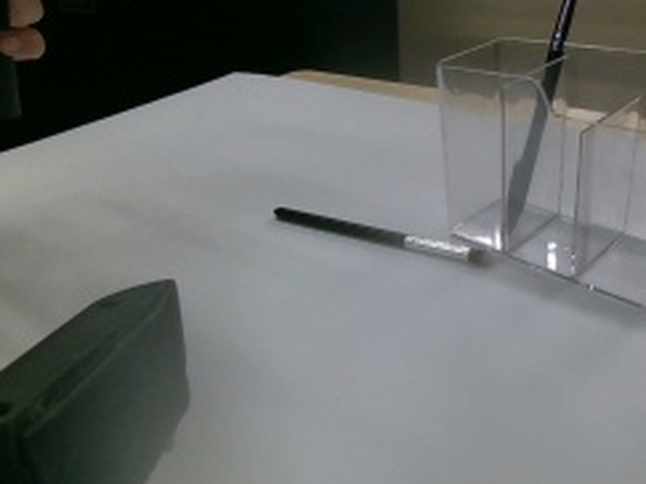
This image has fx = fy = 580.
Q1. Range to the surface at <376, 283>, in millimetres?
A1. 308

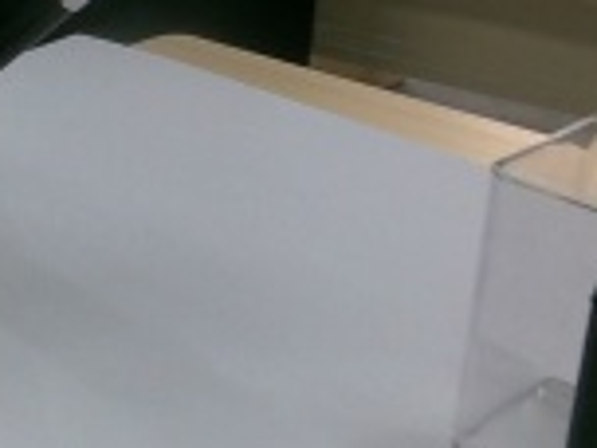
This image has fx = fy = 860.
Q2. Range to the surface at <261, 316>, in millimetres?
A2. 354

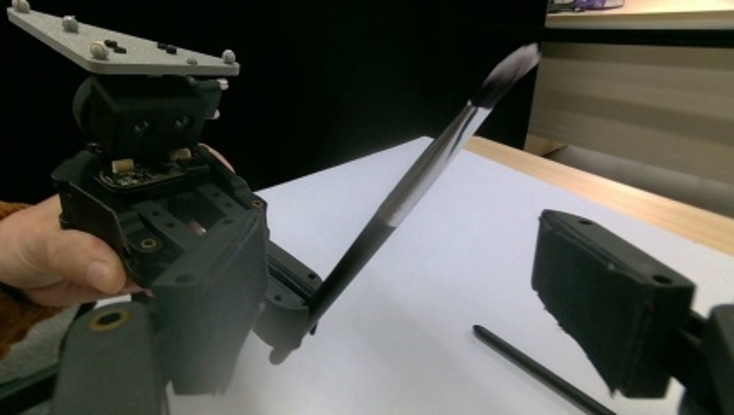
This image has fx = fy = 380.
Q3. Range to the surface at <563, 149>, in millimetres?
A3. 1912

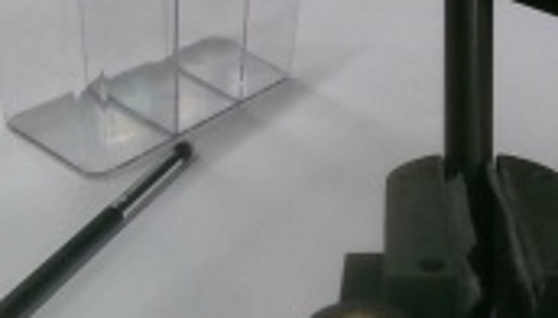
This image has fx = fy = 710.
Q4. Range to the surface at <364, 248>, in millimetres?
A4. 273

